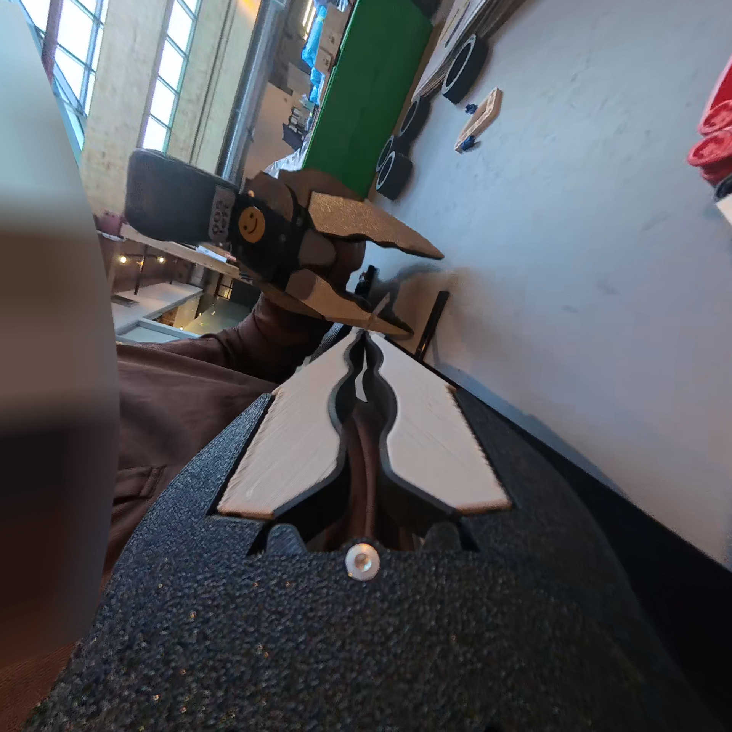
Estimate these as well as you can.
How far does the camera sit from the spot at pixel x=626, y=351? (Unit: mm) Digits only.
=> 98
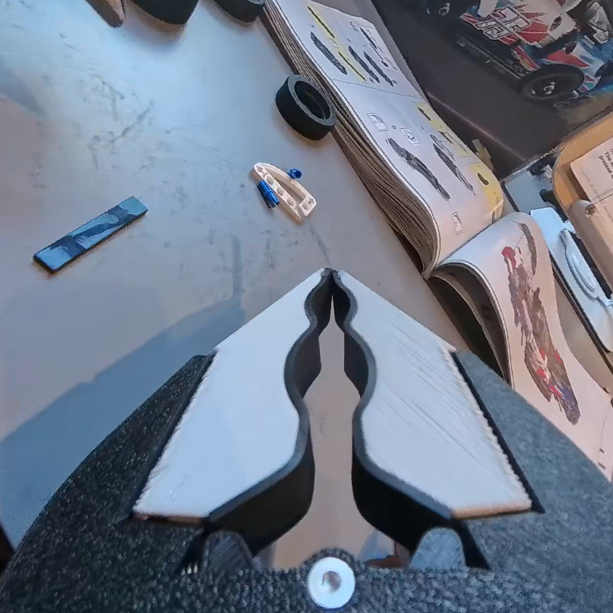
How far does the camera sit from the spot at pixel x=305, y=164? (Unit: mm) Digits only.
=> 273
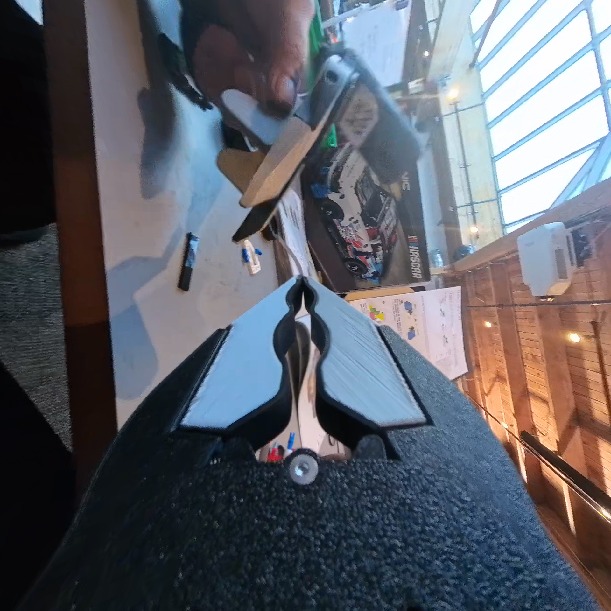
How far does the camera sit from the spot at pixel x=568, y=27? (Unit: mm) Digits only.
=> 4654
